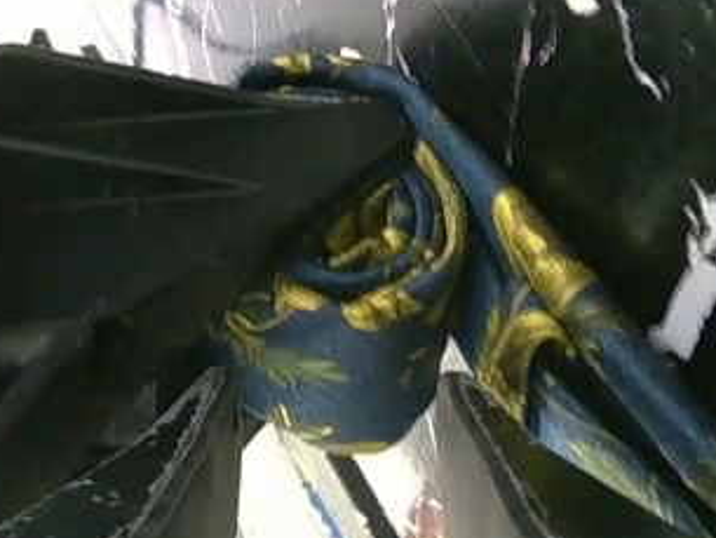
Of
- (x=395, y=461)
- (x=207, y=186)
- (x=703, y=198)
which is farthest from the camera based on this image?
(x=395, y=461)

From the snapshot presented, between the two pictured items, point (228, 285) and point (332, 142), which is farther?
point (332, 142)

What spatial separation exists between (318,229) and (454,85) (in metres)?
0.035

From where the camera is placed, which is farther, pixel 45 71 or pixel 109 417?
pixel 45 71

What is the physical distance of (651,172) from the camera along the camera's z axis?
0.395 ft

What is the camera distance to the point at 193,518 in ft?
0.316

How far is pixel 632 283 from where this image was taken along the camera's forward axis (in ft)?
0.439

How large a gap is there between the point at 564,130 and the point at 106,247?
7.5 cm

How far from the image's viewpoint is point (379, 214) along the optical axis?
0.176 meters

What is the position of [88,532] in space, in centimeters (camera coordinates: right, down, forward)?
(-2.4, 2.3, 8.1)

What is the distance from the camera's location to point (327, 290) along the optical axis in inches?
6.31

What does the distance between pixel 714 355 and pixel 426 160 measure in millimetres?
69

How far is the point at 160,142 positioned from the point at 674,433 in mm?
103

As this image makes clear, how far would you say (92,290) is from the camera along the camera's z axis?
0.470 ft

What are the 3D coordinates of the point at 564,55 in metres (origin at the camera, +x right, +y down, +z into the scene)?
(0.029, -0.030, 0.128)

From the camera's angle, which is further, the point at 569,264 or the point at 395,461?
the point at 395,461

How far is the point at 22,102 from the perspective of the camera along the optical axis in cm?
16.4

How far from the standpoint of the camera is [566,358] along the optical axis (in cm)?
14.2

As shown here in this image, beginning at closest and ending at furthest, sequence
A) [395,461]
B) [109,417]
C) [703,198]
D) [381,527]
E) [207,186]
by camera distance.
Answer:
[703,198] → [109,417] → [207,186] → [395,461] → [381,527]

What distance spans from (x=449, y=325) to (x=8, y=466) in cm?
8.2

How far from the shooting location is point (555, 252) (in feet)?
0.464

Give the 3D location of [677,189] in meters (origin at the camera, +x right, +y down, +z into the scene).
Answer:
(0.040, -0.010, 0.116)

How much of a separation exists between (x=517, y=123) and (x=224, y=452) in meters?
0.069
